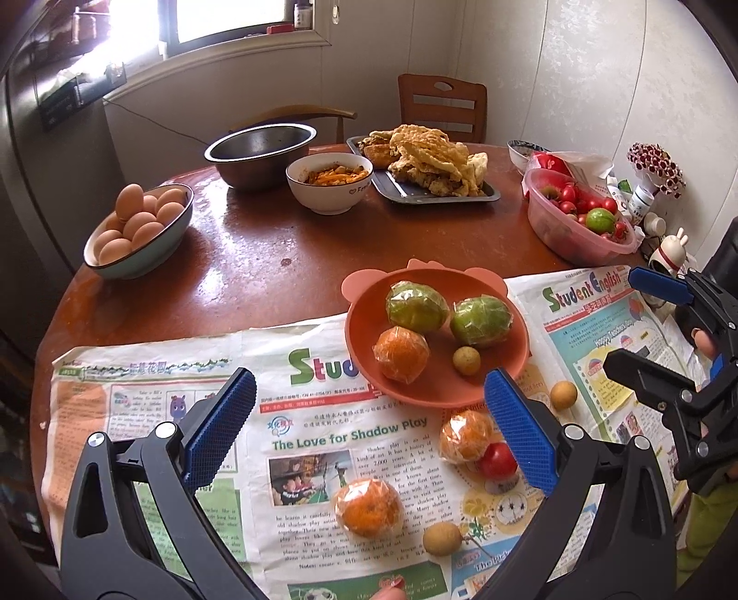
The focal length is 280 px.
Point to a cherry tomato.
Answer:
(496, 460)

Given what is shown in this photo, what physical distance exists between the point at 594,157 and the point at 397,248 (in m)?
0.412

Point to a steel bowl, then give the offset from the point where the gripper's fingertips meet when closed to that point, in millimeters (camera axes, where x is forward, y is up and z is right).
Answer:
(258,161), offset (212, 221, -153)

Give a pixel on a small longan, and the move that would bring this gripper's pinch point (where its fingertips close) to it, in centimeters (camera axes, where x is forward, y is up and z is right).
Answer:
(467, 360), offset (7.7, -1.5, 7.7)

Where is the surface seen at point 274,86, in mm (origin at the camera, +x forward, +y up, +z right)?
(827, 797, -361)

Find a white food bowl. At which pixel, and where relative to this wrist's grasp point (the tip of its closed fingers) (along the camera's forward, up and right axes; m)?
[330,198], offset (0.191, 0.150, -0.045)

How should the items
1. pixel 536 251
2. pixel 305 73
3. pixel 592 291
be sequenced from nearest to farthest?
1. pixel 592 291
2. pixel 536 251
3. pixel 305 73

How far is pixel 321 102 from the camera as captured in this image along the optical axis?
953mm

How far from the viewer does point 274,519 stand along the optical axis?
13.9cm

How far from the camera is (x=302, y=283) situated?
0.283 meters

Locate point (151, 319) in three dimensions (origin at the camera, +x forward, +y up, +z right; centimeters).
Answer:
(23.9, -2.6, -23.3)

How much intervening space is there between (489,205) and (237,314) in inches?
15.43

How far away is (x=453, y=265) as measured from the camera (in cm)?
31.3

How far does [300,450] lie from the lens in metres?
0.174

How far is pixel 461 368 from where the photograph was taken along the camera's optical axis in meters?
0.211

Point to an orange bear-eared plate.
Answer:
(461,394)

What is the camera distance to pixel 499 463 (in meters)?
0.154

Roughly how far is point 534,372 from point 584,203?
0.344 metres

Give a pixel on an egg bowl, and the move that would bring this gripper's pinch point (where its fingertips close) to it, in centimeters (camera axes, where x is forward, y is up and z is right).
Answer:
[152, 251], offset (12.4, 8.5, -24.8)

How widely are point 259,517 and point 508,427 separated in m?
0.170

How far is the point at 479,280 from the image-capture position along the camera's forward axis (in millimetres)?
259

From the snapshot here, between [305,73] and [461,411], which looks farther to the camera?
[305,73]

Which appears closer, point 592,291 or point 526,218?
point 592,291
